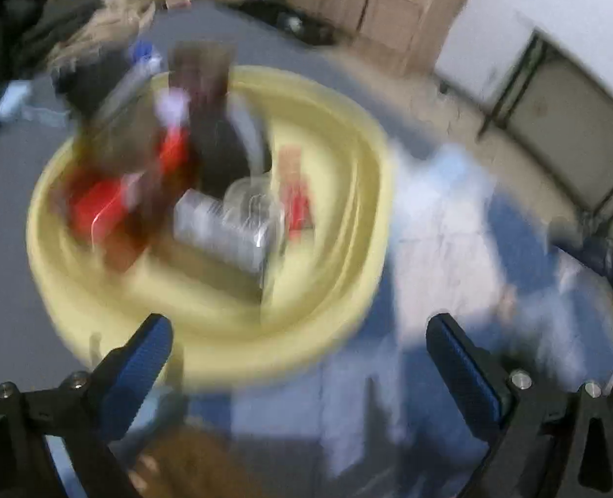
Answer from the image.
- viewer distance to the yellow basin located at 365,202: 21.3 cm
